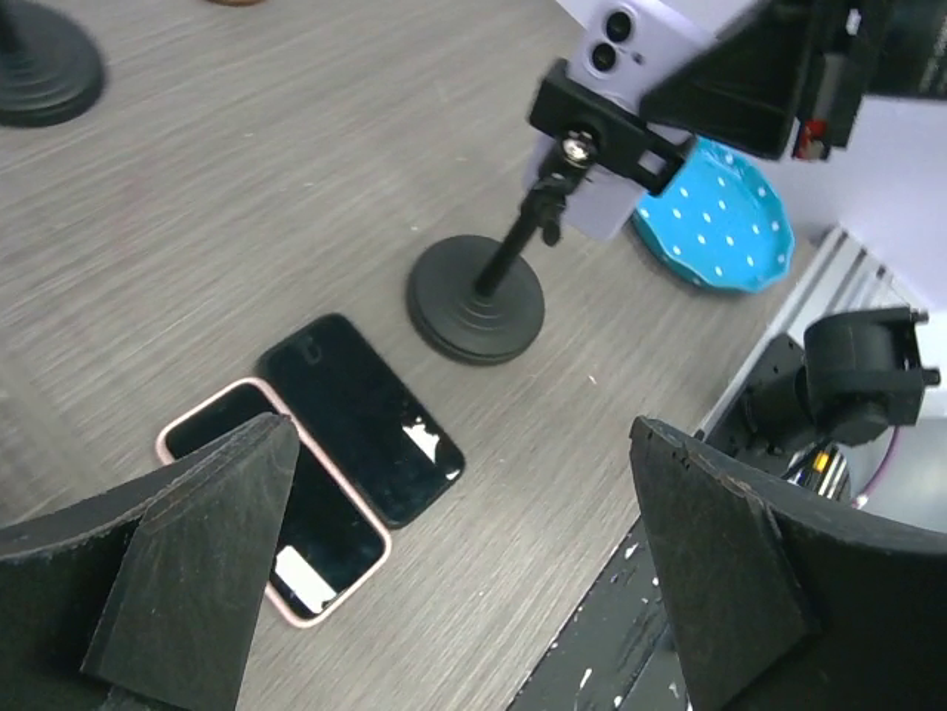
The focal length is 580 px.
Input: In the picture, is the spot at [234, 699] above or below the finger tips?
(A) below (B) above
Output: A
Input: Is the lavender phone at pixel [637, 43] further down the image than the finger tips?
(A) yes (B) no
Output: B
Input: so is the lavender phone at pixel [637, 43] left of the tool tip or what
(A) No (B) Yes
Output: A
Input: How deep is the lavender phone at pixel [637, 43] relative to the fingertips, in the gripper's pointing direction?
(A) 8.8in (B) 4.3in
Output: A
